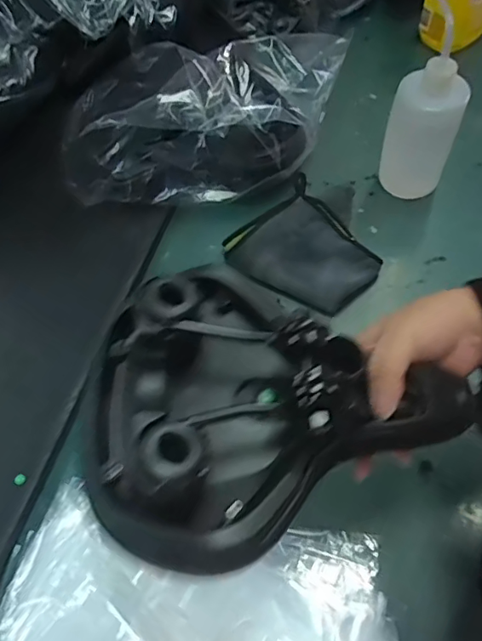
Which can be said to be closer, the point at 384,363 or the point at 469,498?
the point at 384,363

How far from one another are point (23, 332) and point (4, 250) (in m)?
0.112

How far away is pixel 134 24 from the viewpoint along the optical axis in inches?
28.02

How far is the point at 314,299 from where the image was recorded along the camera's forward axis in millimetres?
592

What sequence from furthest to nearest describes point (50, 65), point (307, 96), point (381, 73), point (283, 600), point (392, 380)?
point (381, 73) → point (50, 65) → point (307, 96) → point (283, 600) → point (392, 380)

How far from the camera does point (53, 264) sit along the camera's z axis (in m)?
0.652

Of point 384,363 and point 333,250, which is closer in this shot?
point 384,363

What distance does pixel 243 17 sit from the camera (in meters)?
0.824

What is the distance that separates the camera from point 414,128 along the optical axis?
1.920 ft

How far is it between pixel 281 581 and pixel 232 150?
0.460m

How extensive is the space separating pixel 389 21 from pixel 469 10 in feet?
0.388

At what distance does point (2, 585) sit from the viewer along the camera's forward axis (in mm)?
476

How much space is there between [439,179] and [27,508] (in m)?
0.589

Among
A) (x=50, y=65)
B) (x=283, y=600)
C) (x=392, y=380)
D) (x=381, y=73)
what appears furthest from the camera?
(x=381, y=73)

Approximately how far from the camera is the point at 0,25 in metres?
0.665

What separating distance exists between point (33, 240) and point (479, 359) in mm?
537

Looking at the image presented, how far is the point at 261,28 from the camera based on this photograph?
0.820m

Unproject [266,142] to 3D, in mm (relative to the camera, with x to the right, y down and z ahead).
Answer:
(30, -206, 596)

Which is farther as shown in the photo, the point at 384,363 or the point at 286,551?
the point at 286,551

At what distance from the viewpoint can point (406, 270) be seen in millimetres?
607

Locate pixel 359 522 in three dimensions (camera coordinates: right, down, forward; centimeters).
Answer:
(11.2, 19.1, 48.7)

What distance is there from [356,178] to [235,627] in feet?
1.761

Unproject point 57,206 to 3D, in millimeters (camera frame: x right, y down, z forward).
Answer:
(-237, -148, 665)
